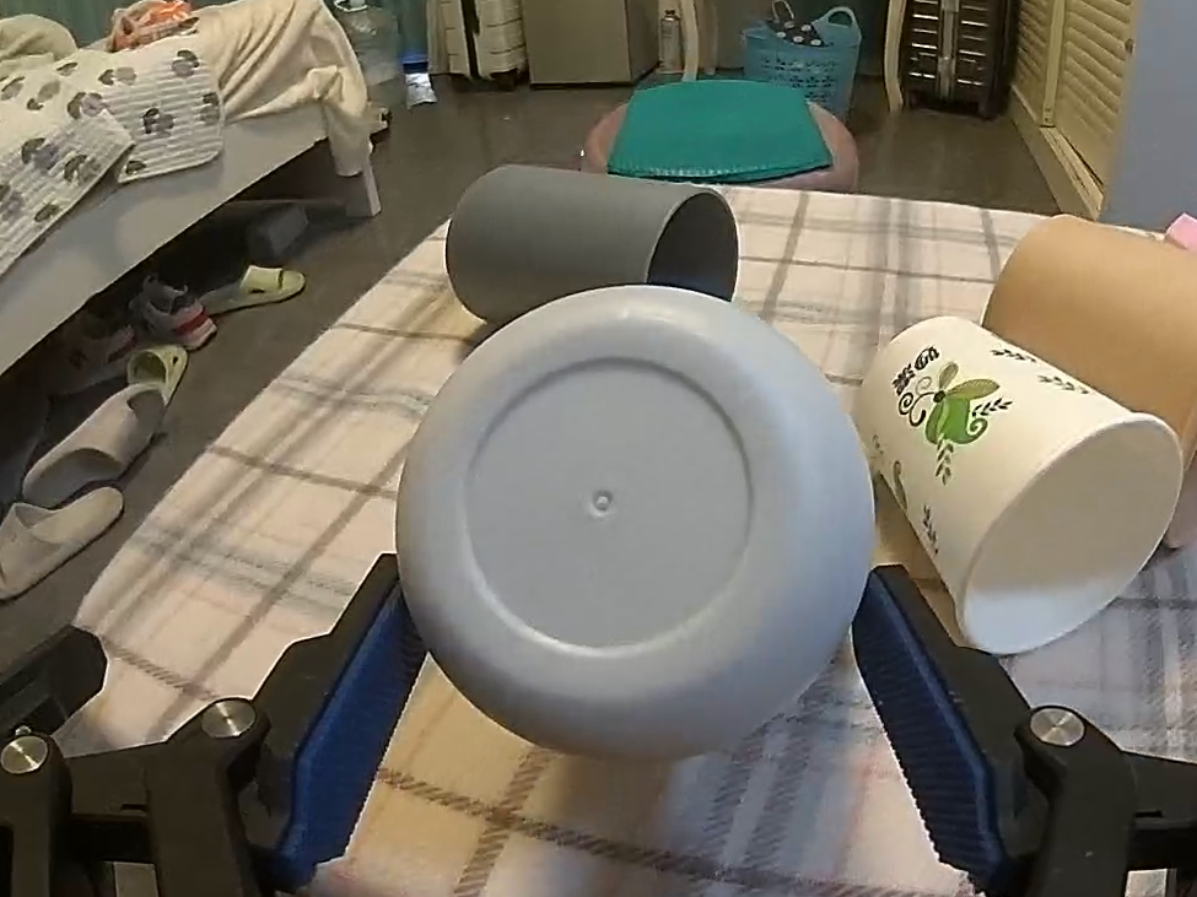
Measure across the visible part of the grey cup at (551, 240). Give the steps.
Real span ~ 11.5 cm
Edges: (444, 254), (733, 218)
Apparent span = sqrt((733 - 444)**2 + (254 - 218)**2) = 291 px
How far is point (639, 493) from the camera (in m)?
0.10
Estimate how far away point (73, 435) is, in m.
0.94
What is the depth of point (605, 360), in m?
0.11
